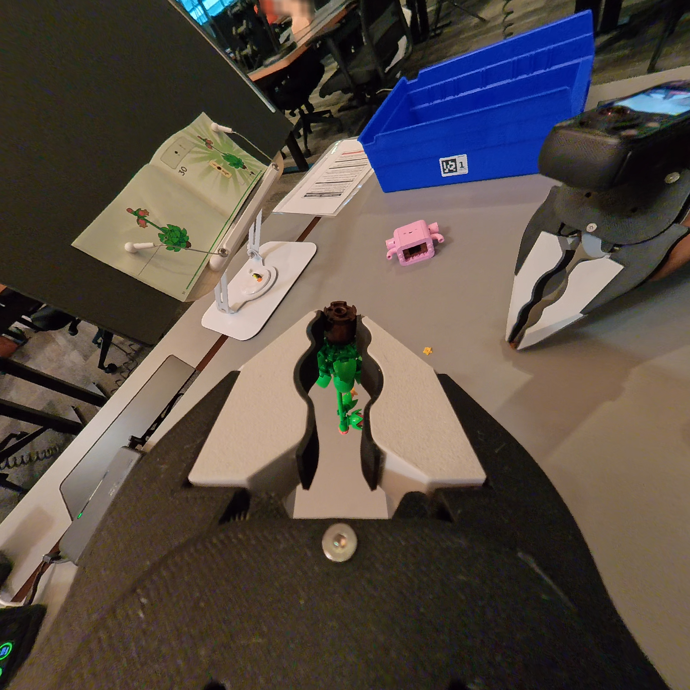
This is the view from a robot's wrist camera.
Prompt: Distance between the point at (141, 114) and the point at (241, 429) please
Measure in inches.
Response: 17.3 in.

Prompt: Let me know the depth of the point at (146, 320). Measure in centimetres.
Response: 29.2 cm.

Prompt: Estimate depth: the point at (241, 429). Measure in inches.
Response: 3.0 in.

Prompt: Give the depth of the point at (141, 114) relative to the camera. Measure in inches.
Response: 13.1 in.

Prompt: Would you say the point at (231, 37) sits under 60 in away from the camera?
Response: No.

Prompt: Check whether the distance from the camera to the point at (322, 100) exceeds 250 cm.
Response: Yes.

